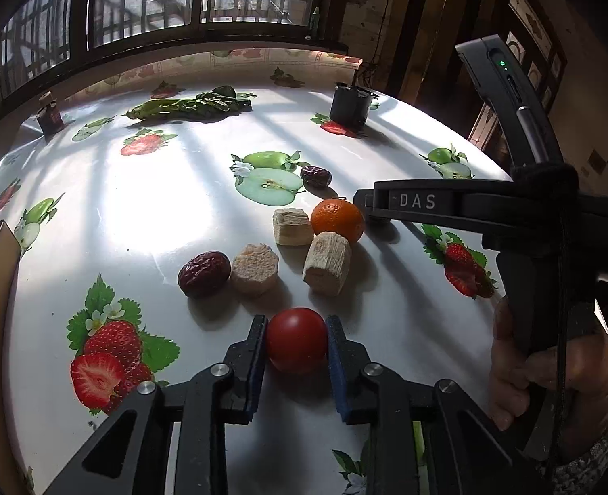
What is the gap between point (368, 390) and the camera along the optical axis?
69 millimetres

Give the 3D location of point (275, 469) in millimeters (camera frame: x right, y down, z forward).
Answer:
(-12, 100, 78)

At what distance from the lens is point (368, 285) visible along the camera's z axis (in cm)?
15.5

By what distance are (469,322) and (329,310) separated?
4.30 inches

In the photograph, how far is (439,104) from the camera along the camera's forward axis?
3.439ft

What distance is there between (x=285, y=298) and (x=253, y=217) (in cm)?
6.9

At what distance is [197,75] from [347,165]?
0.427 metres

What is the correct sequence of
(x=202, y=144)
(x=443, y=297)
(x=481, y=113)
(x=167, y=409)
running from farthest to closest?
1. (x=481, y=113)
2. (x=202, y=144)
3. (x=443, y=297)
4. (x=167, y=409)

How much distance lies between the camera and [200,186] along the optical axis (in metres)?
0.192

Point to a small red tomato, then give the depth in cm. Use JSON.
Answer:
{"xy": [295, 338], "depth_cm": 10.1}

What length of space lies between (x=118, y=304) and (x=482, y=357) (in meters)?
0.242

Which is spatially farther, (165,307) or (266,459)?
(165,307)

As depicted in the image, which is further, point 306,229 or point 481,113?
point 481,113

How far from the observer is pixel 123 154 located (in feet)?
0.711

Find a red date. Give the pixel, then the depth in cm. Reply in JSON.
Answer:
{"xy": [203, 274], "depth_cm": 12.2}

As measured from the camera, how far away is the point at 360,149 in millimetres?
287

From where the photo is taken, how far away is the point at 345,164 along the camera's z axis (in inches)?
9.95

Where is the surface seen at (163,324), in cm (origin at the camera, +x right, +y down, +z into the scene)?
(-7.7, 4.1, 11.5)

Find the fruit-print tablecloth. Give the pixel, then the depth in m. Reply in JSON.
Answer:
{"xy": [136, 210], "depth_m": 0.164}

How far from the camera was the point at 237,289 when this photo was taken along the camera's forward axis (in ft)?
0.450
